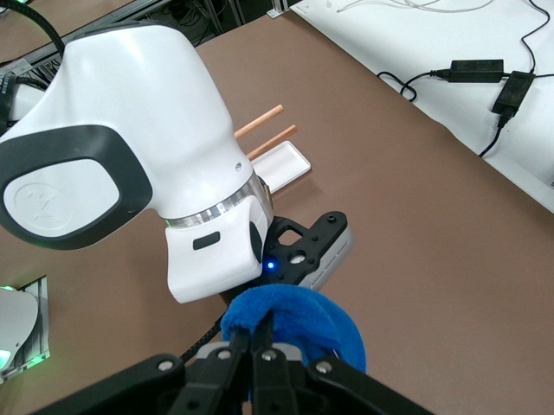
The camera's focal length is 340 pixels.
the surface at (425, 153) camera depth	69 cm
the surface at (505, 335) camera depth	49 cm
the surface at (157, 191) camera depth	23 cm
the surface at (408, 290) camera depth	55 cm
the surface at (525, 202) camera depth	58 cm
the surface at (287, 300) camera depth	15 cm
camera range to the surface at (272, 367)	11 cm
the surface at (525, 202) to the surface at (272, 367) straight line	65 cm
